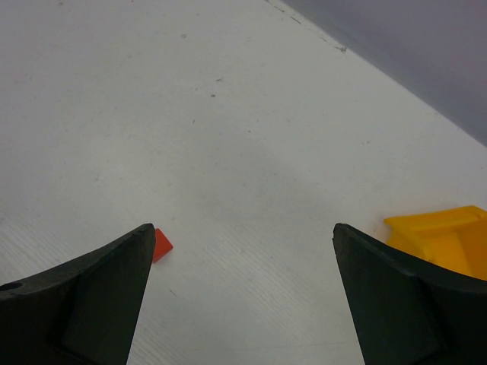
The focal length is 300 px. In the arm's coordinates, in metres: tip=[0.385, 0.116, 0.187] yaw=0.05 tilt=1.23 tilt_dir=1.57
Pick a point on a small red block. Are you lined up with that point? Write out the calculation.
Small red block: at (163, 245)
Spot straight below the gripper: (226, 262)
Error right in the picture ≈ -0.070 m
Error up in the picture ≈ 0.018 m
Picture right, in the arm's axes = (cos(yaw), sin(yaw)) = (cos(0.05), sin(0.05)) = (0.999, 0.050)
Picture up, in the arm's axes = (-sin(yaw), cos(yaw)) = (-0.050, 0.999)
Move = error right · picture right + error up · picture up = -0.070 · (0.999, 0.050) + 0.018 · (-0.050, 0.999) = (-0.071, 0.014) m
Target = tip + move = (0.385, 0.116) + (-0.071, 0.014) = (0.314, 0.130) m
Length of the move = √((-0.071)² + 0.014²) = 0.072 m
Lined up (within 0.02 m)? 0.072 ≥ 0.02, so no
